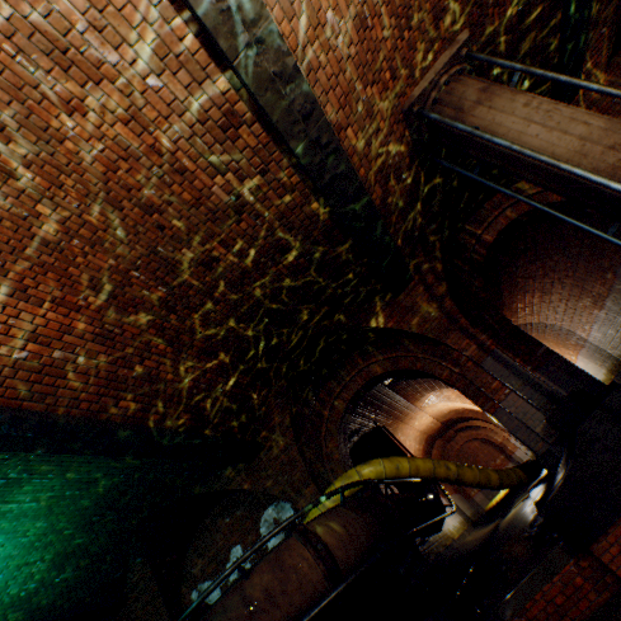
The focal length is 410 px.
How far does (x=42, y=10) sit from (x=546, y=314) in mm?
18647

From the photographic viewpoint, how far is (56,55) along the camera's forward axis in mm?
3389

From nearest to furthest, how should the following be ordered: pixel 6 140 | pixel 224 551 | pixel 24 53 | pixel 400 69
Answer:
pixel 24 53 → pixel 6 140 → pixel 400 69 → pixel 224 551

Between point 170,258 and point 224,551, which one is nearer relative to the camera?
point 170,258

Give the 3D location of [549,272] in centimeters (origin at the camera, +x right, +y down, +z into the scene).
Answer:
(793, -122, 1390)

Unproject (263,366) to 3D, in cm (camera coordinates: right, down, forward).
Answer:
(-95, 114, 804)

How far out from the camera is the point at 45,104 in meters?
3.56

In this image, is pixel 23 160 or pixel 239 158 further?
pixel 239 158

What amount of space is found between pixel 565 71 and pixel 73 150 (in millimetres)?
8649

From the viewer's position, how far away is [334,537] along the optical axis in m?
5.64

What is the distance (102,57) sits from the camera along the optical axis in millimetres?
3555

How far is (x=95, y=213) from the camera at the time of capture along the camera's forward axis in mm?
4375

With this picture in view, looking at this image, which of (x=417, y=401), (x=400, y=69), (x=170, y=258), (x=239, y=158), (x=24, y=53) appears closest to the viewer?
(x=24, y=53)

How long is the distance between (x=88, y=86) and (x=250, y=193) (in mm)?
2103

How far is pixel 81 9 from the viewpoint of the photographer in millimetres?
3278

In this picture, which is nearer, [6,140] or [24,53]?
[24,53]

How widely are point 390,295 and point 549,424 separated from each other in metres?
3.94

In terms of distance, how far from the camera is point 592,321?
15.8m

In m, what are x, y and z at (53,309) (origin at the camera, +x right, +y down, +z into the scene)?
(-2.95, 0.00, 4.58)

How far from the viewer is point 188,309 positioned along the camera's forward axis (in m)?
5.97

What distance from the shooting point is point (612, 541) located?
5223mm

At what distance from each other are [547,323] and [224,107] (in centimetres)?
1811

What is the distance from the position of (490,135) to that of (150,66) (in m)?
4.37
